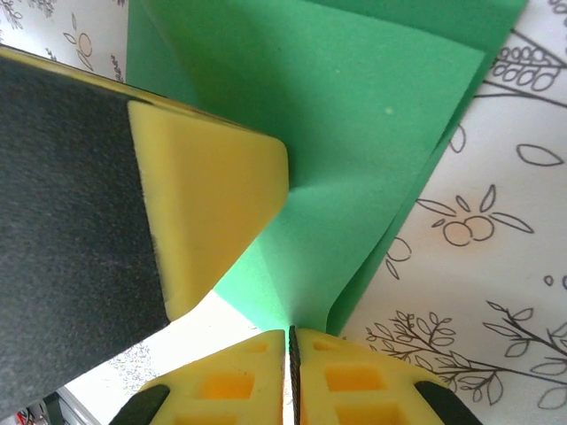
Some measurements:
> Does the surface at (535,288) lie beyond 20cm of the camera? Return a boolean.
False
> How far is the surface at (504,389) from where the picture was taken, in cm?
7.0cm
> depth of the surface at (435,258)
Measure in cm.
7.0cm
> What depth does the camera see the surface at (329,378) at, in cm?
7.1cm
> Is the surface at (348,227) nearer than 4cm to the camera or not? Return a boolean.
False
